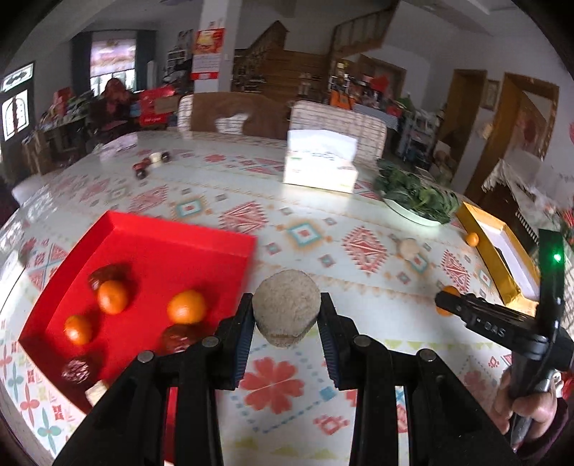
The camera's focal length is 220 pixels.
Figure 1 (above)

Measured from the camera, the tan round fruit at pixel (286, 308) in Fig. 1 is 0.108 m away.
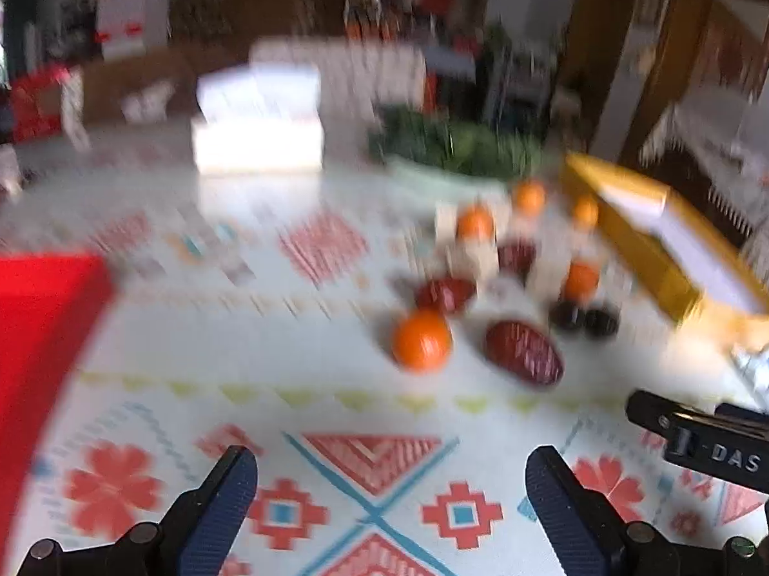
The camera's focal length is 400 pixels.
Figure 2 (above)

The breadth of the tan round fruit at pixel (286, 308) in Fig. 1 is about 0.038 m.
